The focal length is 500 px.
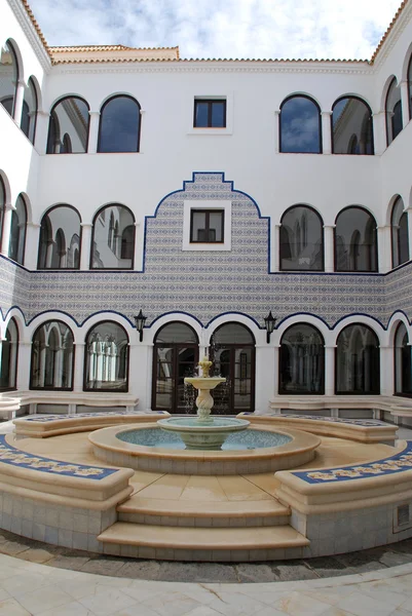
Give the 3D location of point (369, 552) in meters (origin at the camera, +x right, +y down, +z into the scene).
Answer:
(1.32, 1.97, 3.99)

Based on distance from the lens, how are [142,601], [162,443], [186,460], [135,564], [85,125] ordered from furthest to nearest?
[85,125] > [162,443] > [186,460] > [135,564] > [142,601]

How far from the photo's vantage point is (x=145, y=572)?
3545 millimetres

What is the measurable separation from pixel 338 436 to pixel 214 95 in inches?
387

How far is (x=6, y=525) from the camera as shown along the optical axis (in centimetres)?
434

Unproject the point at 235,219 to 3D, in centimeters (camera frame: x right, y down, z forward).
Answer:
(78, -234, 1306)

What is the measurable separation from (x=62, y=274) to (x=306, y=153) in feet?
23.9

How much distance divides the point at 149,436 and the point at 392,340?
758 cm

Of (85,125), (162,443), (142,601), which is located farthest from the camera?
(85,125)

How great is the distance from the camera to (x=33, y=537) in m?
4.16

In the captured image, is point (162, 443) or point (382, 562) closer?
point (382, 562)

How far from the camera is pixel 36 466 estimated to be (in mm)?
4566

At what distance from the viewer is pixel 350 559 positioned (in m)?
3.86

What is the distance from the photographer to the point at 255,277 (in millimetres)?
12797

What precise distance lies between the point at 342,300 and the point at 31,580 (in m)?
10.7

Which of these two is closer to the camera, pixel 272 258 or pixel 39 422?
pixel 39 422

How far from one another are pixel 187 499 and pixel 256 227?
9482 millimetres

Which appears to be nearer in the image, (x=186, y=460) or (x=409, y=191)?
(x=186, y=460)

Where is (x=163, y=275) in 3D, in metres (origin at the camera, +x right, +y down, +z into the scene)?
(-1.09, -0.84, 12.88)

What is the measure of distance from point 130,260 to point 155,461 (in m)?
8.31

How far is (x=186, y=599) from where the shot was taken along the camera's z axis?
10.2 ft

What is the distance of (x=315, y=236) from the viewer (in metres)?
13.2

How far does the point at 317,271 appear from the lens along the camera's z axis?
12828mm
